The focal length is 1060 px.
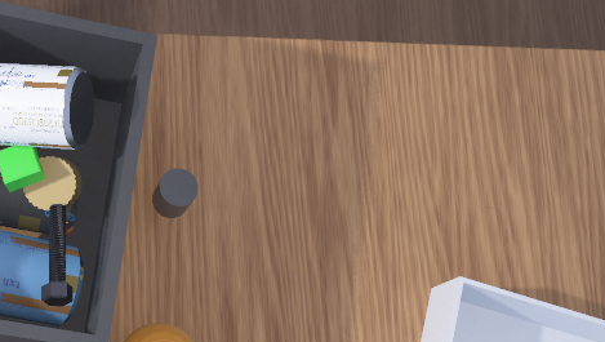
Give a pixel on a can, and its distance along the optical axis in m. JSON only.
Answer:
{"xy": [23, 105], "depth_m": 0.911}

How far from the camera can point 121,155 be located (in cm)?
99.0

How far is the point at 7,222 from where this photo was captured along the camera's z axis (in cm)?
102.2

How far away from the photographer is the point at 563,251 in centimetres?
124.4

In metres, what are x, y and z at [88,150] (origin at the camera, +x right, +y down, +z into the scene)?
(-0.228, -0.022, 1.114)

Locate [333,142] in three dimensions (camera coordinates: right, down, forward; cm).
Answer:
(3.4, -3.2, 120.0)

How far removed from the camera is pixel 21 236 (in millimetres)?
997

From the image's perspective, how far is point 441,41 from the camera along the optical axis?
2.155 m

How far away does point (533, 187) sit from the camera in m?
1.256

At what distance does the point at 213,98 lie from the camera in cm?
117.4

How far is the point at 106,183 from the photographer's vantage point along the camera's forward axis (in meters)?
1.110

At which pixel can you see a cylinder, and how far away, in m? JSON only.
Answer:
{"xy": [174, 192], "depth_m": 1.076}
